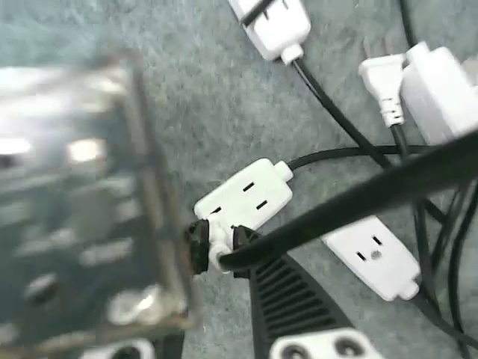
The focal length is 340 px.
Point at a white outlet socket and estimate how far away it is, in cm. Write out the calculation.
Position in the image: (243, 196)
Opposite edges: (231, 176), (264, 222)
Span in pixels = sqrt((264 - 231)**2 + (222 - 176)**2) = 57 px
Real span ~ 3.1 cm
Distance from the camera = focal length * real span / span in pixels = 340 * 3.1 / 57 = 18.5 cm
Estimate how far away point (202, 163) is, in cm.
20.0
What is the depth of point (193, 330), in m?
0.201
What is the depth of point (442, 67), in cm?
17.6
